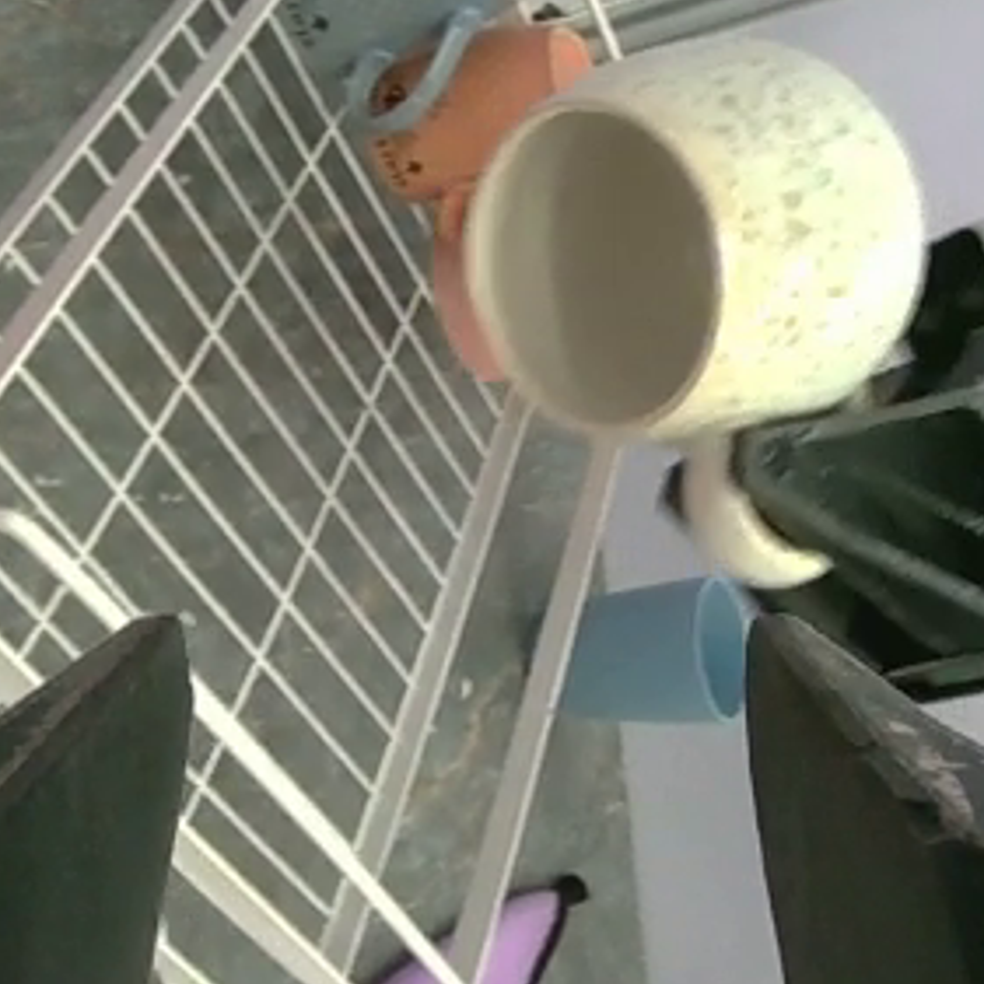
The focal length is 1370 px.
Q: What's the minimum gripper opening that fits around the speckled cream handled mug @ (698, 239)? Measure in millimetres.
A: 102 millimetres
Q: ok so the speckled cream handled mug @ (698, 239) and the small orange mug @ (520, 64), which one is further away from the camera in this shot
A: the small orange mug
